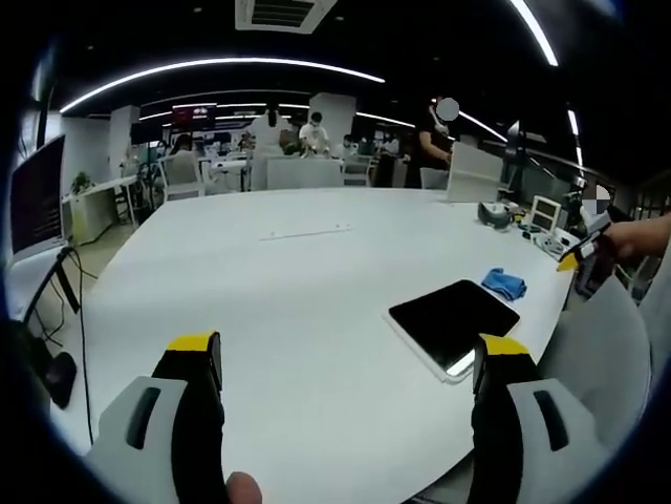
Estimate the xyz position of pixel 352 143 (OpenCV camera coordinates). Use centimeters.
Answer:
(16.6, -209.8, 405.2)

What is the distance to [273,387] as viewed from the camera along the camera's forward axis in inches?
8.32

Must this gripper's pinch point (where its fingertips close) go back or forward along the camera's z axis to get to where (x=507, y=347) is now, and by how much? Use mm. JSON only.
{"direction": "back", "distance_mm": 47}

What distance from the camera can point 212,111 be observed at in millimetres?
1981

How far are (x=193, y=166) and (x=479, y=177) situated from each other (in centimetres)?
237.5

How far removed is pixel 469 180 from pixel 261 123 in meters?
2.100

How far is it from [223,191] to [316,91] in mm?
3455

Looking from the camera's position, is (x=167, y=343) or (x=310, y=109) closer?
(x=167, y=343)

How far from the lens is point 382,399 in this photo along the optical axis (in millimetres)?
208

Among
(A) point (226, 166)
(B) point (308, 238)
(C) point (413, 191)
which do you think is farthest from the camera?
(A) point (226, 166)

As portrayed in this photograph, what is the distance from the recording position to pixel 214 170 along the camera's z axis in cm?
225.4

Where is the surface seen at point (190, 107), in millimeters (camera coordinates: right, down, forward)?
(-1861, -1710, 1775)

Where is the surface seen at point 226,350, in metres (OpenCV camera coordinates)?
(-0.160, 0.137, 0.249)

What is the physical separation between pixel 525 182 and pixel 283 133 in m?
2.590

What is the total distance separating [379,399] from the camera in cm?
20.8

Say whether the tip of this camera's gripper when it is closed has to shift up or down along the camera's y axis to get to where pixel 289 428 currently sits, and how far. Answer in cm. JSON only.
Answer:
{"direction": "down", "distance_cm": 13.2}

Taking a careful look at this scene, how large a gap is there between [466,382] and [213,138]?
5628mm

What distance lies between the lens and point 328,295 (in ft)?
1.259

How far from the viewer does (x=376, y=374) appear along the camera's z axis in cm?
24.1

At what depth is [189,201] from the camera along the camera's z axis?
0.980m

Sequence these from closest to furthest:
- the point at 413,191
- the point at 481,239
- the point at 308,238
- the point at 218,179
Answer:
the point at 308,238 → the point at 481,239 → the point at 413,191 → the point at 218,179

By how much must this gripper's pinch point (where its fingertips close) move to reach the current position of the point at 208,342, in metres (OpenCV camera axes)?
(-0.060, -0.008, -0.043)

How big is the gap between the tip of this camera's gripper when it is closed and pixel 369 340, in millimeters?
190

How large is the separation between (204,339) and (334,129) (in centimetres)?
522.9

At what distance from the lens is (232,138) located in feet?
13.732

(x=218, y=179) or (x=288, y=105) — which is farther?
(x=288, y=105)

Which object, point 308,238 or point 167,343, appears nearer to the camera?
point 167,343
